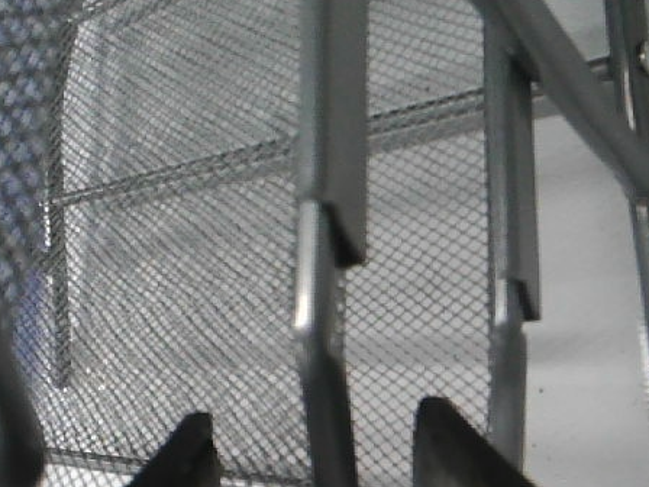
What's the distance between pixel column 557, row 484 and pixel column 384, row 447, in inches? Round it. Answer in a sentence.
The distance separating pixel column 557, row 484 and pixel column 384, row 447 is roughly 2 inches.
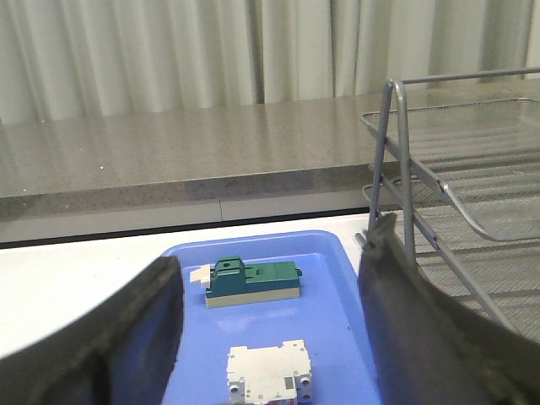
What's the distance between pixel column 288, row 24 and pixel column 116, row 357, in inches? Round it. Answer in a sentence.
The distance separating pixel column 288, row 24 and pixel column 116, row 357 is roughly 47 inches.
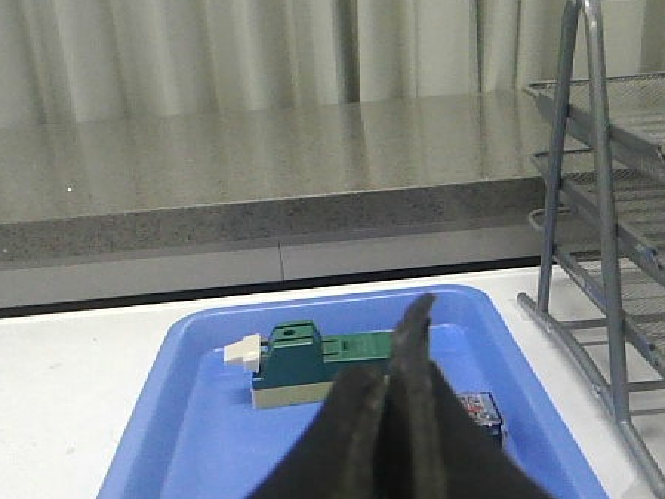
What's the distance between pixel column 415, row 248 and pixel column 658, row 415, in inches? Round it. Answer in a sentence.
The distance separating pixel column 415, row 248 and pixel column 658, row 415 is roughly 12 inches.
